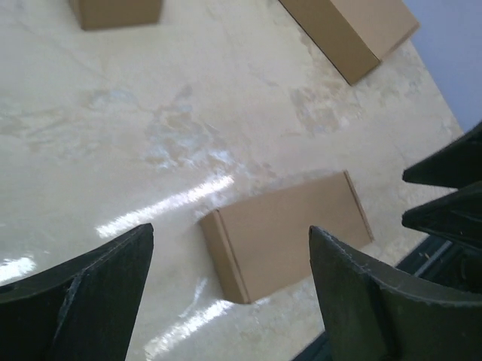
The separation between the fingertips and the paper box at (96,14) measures 0.304 meters.
